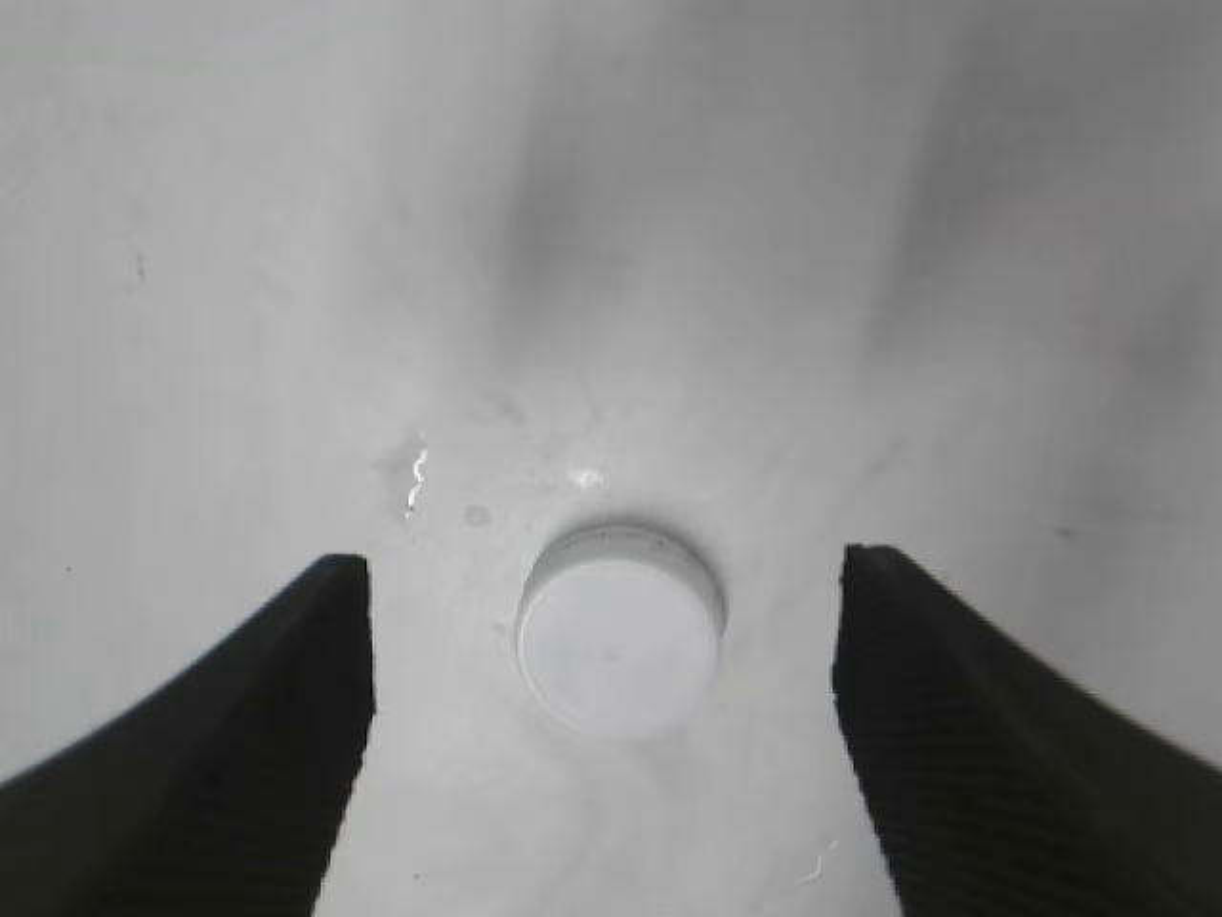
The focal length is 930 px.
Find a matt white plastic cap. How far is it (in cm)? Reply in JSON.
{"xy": [621, 616], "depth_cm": 17.6}
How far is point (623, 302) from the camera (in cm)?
15.9
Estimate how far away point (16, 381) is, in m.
0.178
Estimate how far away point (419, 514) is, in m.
0.178
